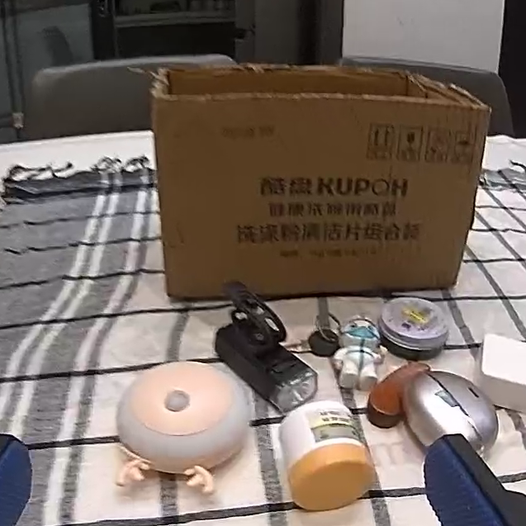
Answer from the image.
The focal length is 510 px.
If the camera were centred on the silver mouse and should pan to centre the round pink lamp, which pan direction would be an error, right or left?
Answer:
right
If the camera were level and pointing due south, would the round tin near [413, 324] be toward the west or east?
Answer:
west
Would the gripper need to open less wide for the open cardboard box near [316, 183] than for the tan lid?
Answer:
no
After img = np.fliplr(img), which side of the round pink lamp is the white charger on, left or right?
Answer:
left
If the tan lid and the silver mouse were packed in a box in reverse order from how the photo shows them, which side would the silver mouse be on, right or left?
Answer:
left
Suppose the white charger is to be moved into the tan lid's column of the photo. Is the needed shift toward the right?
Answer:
no
